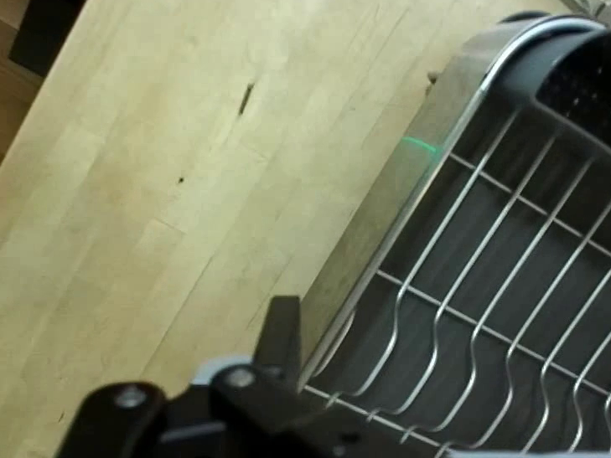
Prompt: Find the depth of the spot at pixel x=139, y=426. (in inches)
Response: 3.9in

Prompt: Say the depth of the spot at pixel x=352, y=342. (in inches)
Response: 15.5in

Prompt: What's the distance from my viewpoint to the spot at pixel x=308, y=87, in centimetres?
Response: 39.3cm

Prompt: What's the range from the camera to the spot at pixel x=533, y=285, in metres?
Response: 0.397m

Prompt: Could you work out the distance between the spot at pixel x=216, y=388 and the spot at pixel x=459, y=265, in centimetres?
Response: 30.0cm

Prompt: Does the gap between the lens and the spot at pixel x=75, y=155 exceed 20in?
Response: no

